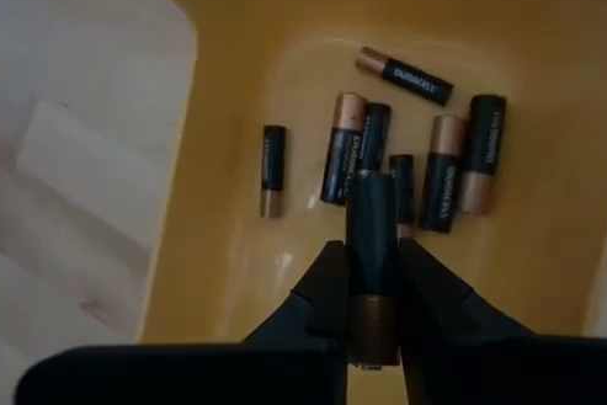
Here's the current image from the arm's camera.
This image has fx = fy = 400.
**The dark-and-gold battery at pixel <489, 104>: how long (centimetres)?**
4.8 centimetres.

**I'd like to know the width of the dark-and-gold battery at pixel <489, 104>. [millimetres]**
The dark-and-gold battery at pixel <489, 104>: about 14 millimetres.

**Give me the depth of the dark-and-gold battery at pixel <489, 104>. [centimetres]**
Estimated at 16.0 centimetres.

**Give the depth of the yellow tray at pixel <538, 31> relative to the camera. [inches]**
That's 5.6 inches.

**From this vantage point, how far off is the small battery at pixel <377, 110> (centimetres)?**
That's 17.6 centimetres.

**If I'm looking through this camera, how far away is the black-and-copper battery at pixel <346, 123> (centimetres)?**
17.7 centimetres or so.

